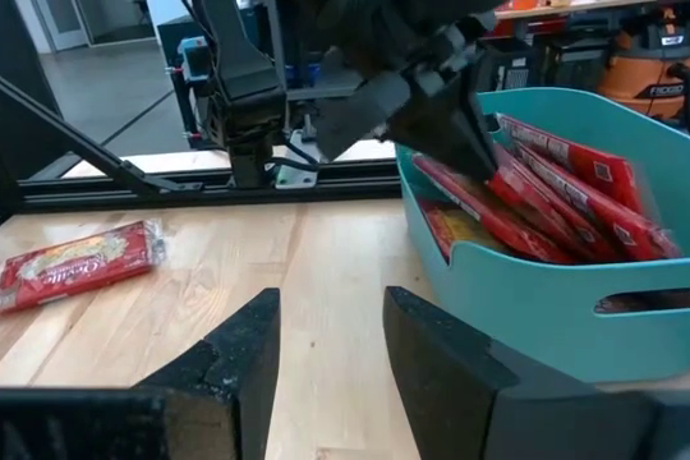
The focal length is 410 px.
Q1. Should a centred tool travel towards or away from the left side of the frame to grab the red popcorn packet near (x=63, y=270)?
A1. Towards

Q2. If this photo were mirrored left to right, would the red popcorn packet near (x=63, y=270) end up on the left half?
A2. No

